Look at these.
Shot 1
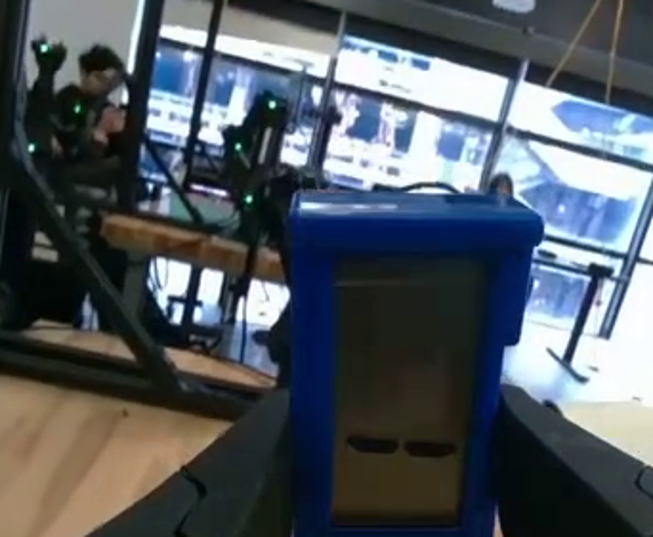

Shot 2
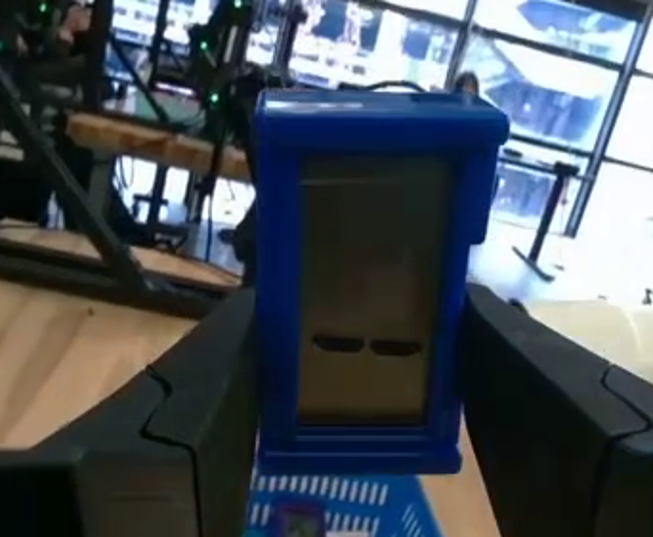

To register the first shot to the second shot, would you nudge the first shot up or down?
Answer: Up
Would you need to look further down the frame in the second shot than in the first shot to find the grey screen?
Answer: No
